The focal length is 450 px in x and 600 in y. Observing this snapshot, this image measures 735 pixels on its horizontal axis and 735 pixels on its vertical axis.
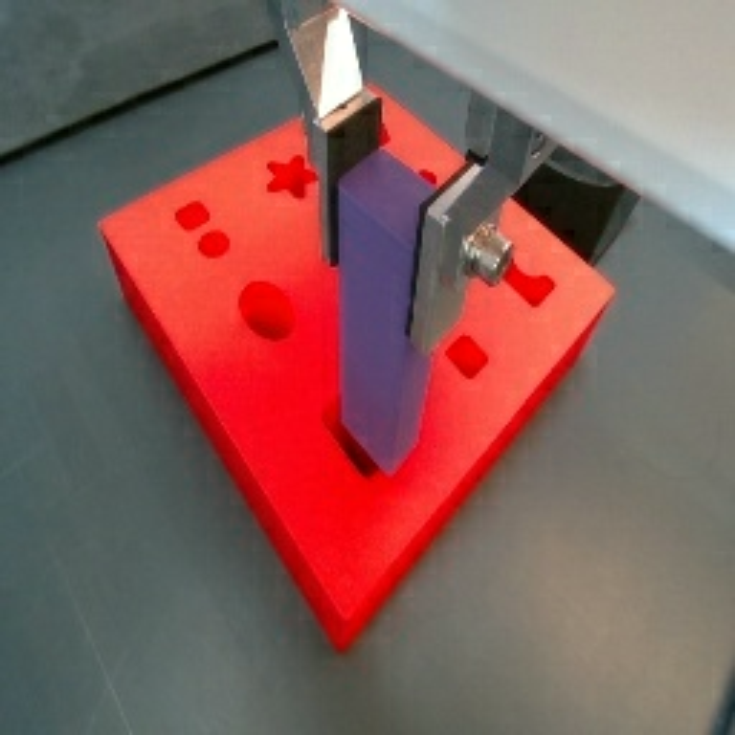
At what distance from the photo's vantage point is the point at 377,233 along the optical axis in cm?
12.9

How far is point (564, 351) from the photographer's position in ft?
0.826

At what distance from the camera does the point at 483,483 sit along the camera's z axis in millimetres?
263

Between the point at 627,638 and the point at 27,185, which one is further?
the point at 27,185

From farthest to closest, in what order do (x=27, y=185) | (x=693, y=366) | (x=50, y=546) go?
(x=27, y=185) > (x=693, y=366) > (x=50, y=546)

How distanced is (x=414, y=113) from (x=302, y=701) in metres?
0.397

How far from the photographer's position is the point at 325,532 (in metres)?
0.193

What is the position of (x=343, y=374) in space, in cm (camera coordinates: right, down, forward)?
(-0.7, 0.1, 18.7)

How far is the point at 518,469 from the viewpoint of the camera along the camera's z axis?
270 millimetres

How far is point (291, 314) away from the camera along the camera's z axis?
253 mm

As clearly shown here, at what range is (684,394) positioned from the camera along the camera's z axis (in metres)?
0.307

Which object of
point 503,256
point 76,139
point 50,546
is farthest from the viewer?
point 76,139

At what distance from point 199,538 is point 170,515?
0.019 metres

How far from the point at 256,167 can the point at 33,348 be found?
0.167 m

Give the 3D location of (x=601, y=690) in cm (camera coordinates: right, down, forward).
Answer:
(11.8, 11.7, 21.7)

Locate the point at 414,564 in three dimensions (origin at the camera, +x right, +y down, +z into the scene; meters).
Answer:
(0.030, 0.077, 0.238)

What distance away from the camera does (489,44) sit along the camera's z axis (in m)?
0.070

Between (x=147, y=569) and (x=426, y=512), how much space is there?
14.2cm

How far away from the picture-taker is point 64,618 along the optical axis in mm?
212

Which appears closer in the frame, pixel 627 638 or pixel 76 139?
pixel 627 638

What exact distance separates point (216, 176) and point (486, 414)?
0.207 meters

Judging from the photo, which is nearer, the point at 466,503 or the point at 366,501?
the point at 366,501

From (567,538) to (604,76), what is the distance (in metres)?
0.232
